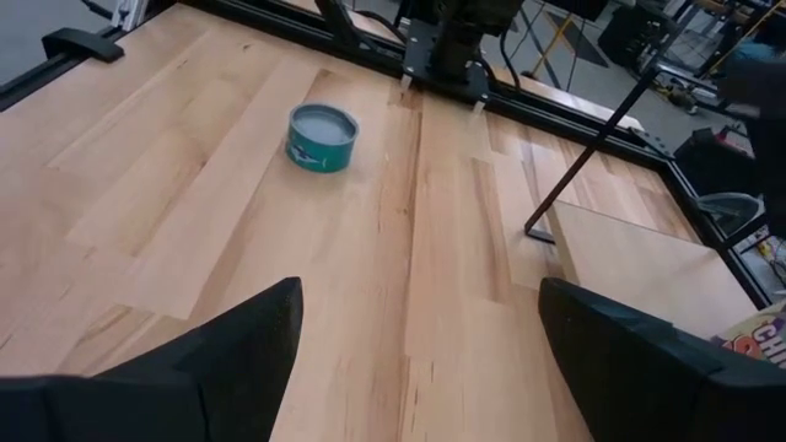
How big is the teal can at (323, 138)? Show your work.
True size: about 5.9 cm
Edges: (288, 130), (353, 146)
Size in the image = sqrt((353 - 288)^2 + (146 - 130)^2) = 67 px
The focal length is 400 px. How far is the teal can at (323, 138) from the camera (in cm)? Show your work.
Distance = focal length * true size / size in the image = 400 * 5.9 / 67 = 35.2 cm
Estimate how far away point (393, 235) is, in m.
0.34
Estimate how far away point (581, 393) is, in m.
0.09
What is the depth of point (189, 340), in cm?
6.9
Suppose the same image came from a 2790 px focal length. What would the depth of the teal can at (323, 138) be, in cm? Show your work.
Distance = focal length * true size / size in the image = 2790 * 5.9 / 67 = 245.7 cm
